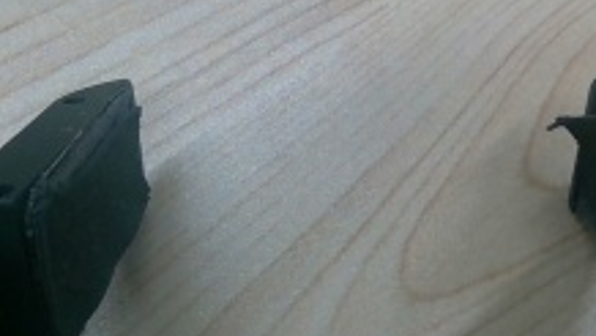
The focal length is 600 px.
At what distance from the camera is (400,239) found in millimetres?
100

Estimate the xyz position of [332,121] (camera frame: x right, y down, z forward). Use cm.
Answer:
(0.6, -0.9, 10.9)

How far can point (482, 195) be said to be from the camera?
103 millimetres

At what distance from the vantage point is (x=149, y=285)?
0.325ft

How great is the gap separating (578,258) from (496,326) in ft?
0.061

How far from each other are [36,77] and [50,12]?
0.049 feet

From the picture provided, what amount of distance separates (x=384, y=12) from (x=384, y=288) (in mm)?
55

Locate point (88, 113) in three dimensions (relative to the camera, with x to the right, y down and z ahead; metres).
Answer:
(-0.028, -0.007, 0.081)

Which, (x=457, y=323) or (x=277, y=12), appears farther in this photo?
(x=277, y=12)

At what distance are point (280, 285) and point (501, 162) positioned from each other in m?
0.045

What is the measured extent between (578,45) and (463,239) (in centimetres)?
4.7

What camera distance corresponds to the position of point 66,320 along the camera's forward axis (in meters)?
0.069

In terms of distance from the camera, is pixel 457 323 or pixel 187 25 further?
pixel 187 25

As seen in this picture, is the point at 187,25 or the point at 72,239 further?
the point at 187,25

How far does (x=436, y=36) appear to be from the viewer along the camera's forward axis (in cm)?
11.5

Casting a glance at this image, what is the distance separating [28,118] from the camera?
4.37 inches

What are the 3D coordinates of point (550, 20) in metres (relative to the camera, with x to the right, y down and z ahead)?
(0.051, -0.030, 0.116)

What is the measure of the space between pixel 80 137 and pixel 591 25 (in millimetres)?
98

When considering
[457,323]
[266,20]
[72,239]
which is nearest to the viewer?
[72,239]

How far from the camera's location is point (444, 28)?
11.5cm

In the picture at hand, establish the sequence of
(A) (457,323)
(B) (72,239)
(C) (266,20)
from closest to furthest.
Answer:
(B) (72,239) < (A) (457,323) < (C) (266,20)

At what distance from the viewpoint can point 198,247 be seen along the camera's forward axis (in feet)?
0.332

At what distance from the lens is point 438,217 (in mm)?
102
